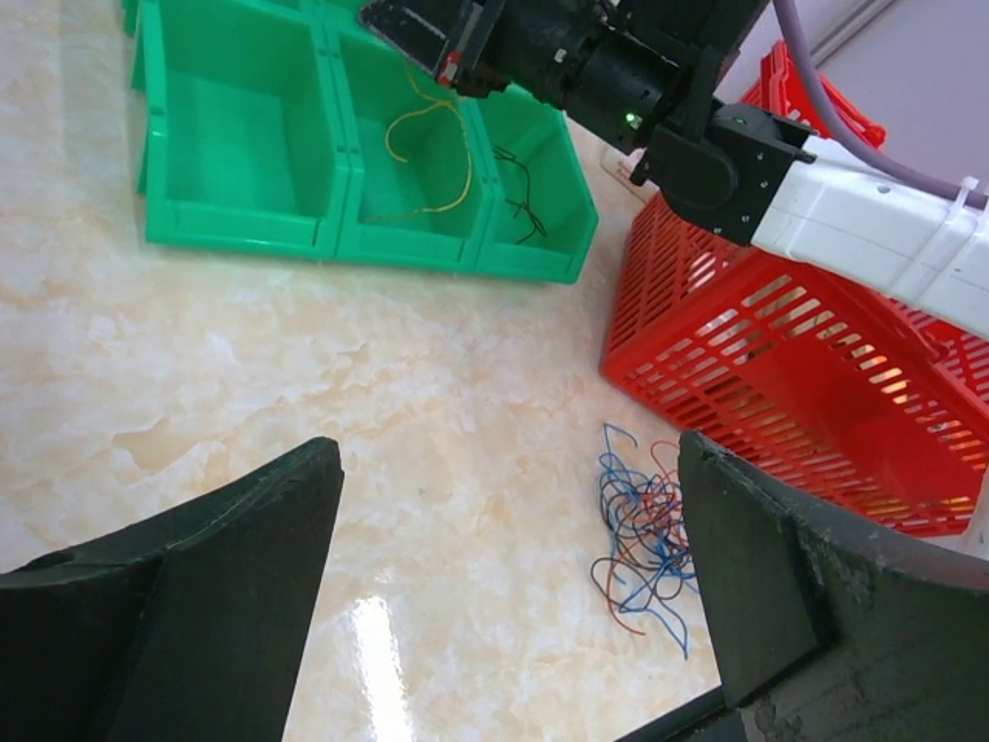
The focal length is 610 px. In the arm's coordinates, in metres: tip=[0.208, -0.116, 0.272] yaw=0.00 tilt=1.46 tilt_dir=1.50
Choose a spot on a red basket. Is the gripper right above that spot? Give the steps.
Red basket: pixel (853, 394)
Going straight down, the gripper lands at: (257, 618)
Gap right in the image ≈ 0.389 m
Gap up in the image ≈ 0.184 m
Image right, in the arm's axes = (cos(yaw), sin(yaw)) = (cos(0.00), sin(0.00)) = (1.000, 0.000)
Image up, in the arm's axes = (-sin(yaw), cos(yaw)) = (0.000, 1.000)
Move = gap right × image right + gap up × image up = 0.389 × (1.000, 0.000) + 0.184 × (0.000, 1.000) = (0.389, 0.184) m
Target = tip + move = (0.208, -0.116) + (0.389, 0.184) = (0.597, 0.068) m
Length of the move = √(0.389² + 0.184²) = 0.430 m
Lined up (within 0.02 m)? 0.430 ≥ 0.02, so no
